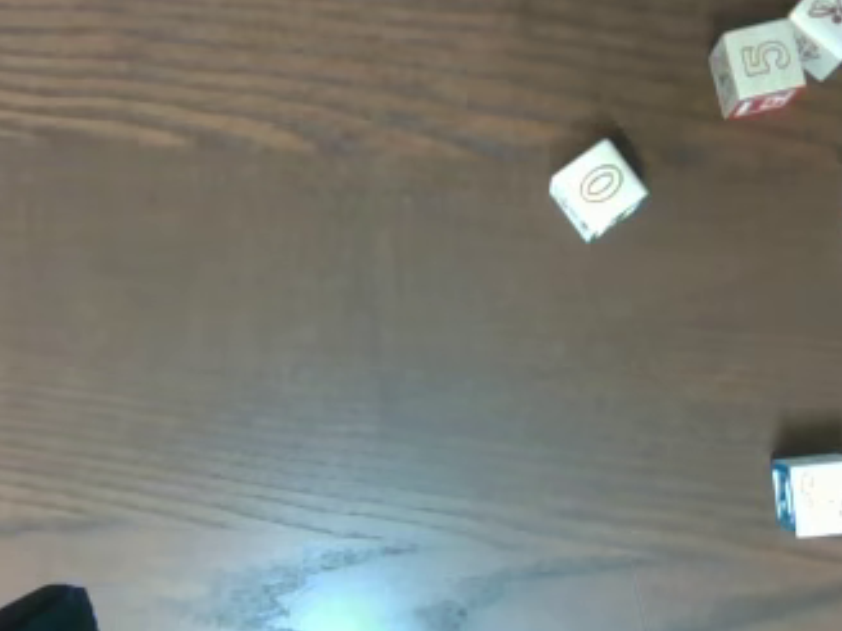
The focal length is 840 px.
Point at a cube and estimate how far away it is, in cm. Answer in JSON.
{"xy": [756, 55], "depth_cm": 35.4}
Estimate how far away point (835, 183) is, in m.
0.380
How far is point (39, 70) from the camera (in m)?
0.407
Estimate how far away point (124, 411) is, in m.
0.396
